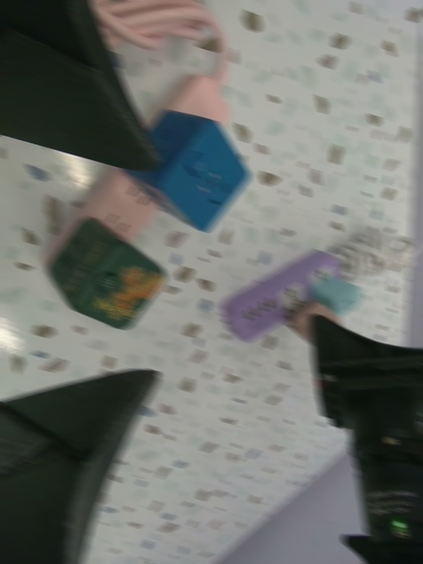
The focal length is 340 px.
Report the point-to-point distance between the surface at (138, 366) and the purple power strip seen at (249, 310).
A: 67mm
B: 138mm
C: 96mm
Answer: B: 138mm
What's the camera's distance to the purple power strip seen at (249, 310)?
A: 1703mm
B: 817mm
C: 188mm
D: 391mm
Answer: D: 391mm
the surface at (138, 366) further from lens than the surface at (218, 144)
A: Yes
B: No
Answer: A: Yes
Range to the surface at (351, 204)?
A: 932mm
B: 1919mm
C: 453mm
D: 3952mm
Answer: C: 453mm
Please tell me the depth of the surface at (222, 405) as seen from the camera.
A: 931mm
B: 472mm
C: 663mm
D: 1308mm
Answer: B: 472mm
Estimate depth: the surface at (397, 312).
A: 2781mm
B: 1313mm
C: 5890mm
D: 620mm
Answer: D: 620mm
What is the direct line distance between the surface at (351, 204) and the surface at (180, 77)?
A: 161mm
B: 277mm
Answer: B: 277mm
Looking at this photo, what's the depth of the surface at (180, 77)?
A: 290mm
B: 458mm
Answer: A: 290mm
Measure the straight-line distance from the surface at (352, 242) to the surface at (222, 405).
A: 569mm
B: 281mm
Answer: B: 281mm
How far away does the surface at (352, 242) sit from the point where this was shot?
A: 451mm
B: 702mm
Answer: A: 451mm
